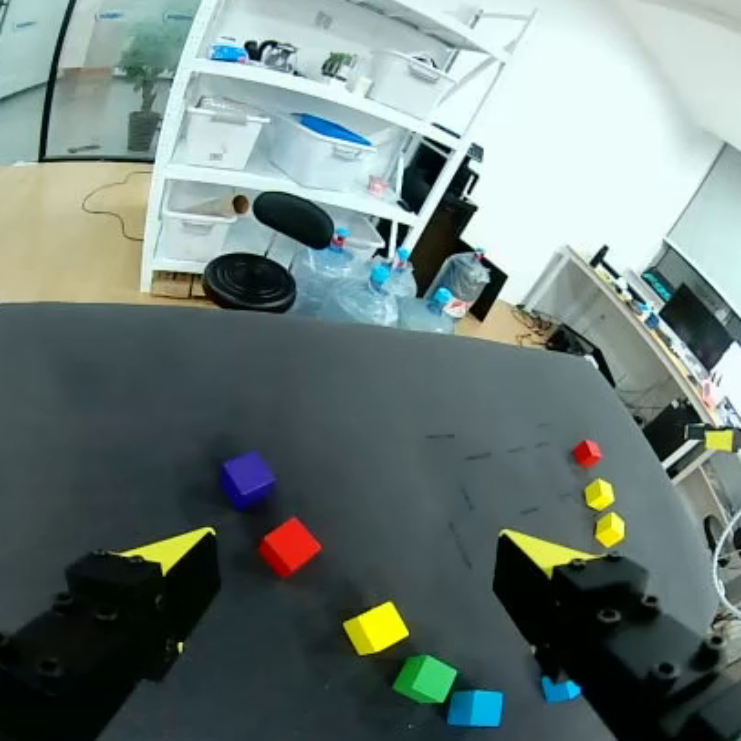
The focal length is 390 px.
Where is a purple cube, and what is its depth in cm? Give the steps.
Location: (247, 479)
Opposite edges: (237, 458), (258, 501)
Size in the image = √((258 - 237)² + (501 - 458)²) = 48 px
True size ≈ 3.5 cm
Distance from the camera = focal length × true size / size in the image = 390 × 3.5 / 48 = 28.4 cm
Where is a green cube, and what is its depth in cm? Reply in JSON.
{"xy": [424, 679], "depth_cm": 21.1}
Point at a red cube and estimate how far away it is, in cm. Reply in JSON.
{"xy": [291, 546], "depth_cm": 24.8}
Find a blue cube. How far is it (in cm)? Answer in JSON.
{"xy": [473, 707], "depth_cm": 20.3}
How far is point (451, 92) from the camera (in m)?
1.316
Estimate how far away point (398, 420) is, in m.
0.417
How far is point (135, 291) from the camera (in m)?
1.413
